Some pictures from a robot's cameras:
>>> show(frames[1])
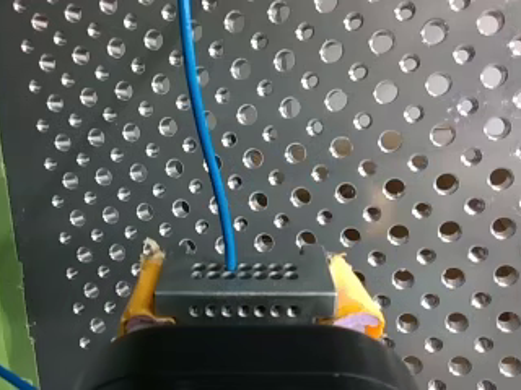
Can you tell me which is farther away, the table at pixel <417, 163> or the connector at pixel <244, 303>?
The table is further.

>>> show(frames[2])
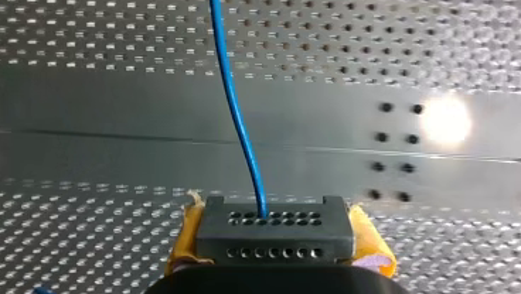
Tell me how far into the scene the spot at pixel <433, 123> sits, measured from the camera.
The spot at pixel <433, 123> sits about 42.6 cm away.

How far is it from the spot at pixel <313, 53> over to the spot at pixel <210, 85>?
I'd say 10.8 cm.

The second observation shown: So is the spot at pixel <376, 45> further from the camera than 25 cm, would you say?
yes

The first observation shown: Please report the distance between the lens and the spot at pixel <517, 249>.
Somewhere near 20.5 cm.

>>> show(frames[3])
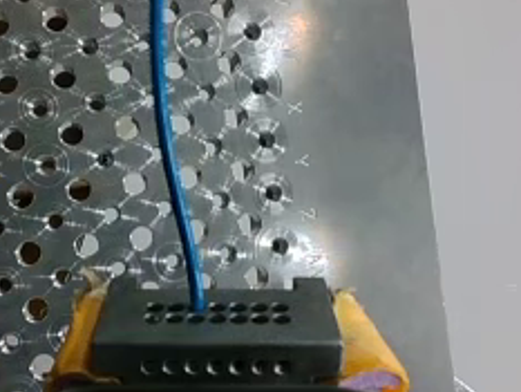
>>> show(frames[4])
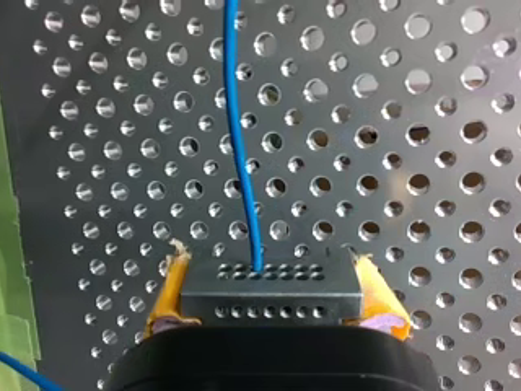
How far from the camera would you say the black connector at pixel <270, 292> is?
11.5 cm.

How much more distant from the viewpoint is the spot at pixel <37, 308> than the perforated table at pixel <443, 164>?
7.7 cm, approximately.

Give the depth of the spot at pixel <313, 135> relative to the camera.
The depth is 21.0 cm.

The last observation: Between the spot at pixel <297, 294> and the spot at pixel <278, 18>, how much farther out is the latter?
by 8.7 cm

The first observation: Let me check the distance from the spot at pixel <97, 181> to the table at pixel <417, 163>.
It comes to 15.5 cm.

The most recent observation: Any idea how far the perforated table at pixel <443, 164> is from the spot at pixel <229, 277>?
Approximately 11.6 cm.

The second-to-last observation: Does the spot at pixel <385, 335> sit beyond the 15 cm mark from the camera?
yes

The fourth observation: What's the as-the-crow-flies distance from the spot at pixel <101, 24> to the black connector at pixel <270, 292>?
Roughly 16.5 cm.

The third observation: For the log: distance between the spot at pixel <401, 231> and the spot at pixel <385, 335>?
Close to 4.0 cm.

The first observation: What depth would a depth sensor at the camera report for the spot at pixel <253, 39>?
The depth is 21.7 cm.

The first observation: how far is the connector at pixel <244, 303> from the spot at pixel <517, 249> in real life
Just about 14.0 cm.

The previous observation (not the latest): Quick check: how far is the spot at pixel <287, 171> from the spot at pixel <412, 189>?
Somewhere around 5.0 cm.

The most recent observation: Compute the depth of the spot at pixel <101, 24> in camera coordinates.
Somewhere near 22.4 cm.

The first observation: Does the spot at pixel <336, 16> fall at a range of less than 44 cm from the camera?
yes

